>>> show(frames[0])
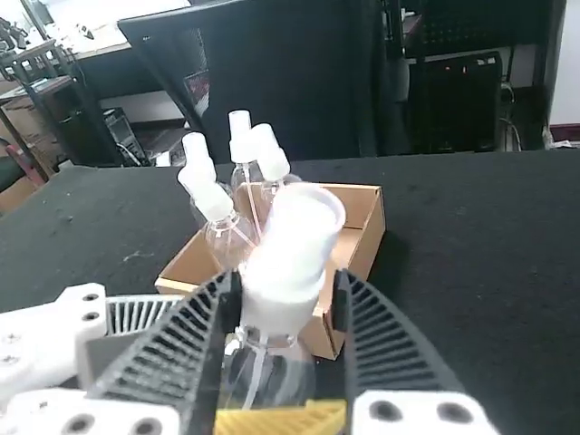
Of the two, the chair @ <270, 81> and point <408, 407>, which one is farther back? the chair @ <270, 81>
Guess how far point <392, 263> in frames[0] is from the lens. 365 mm
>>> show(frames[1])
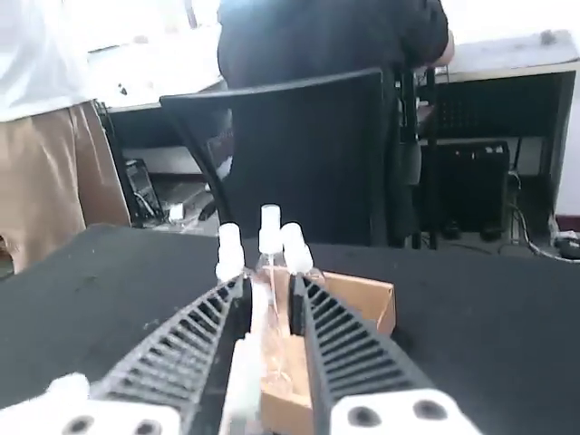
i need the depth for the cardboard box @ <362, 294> 403 mm
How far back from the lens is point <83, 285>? 565 mm
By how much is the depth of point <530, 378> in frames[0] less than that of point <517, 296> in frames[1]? 135 mm
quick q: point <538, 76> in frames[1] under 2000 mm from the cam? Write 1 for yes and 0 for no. 1
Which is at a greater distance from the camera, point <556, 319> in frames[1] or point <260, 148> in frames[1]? point <260, 148> in frames[1]
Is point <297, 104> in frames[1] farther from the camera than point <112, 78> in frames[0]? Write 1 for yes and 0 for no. 0
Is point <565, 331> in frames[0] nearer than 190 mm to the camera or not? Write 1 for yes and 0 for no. 0
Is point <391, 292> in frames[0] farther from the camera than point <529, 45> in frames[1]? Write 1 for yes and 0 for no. 0
